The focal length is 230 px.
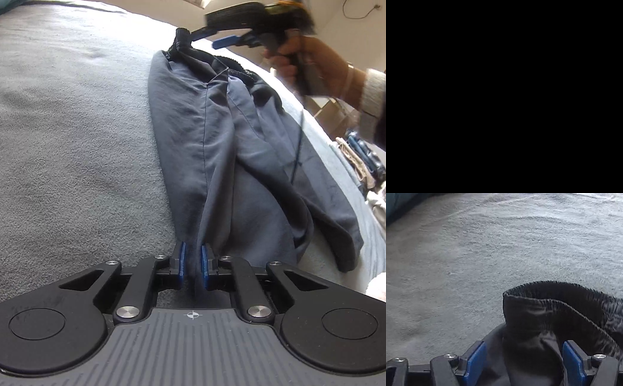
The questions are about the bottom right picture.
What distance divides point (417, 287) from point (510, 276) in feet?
0.47

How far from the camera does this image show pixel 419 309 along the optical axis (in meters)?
0.31

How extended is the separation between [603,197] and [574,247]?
0.24m

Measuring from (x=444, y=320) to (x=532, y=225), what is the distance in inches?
9.88

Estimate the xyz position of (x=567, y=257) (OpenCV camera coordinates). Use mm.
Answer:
(98, -50, 352)

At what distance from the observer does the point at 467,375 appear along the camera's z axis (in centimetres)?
9.0

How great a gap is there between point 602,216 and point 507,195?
0.787ft

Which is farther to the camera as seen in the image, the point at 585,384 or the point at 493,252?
the point at 493,252

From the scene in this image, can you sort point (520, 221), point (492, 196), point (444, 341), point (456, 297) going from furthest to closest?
point (492, 196), point (520, 221), point (456, 297), point (444, 341)

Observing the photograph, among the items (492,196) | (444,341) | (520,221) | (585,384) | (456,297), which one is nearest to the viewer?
(585,384)

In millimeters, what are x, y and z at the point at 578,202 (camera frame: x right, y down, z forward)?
(168, -202, 492)

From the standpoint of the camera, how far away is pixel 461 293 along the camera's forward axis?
32.1 centimetres

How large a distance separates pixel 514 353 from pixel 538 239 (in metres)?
0.26

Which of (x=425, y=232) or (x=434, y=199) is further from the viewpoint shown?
(x=434, y=199)

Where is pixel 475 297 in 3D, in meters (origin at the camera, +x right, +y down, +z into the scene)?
(-0.040, 0.011, 0.313)

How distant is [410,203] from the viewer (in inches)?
20.97

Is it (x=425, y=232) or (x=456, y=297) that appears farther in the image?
(x=425, y=232)

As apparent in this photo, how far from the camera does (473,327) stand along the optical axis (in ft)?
0.91

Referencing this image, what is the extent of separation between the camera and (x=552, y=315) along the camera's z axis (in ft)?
0.59

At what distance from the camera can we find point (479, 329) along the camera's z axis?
10.81 inches

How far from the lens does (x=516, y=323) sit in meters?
0.18

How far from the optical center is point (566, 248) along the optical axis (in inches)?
14.51

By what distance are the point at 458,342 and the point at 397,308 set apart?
0.12 m
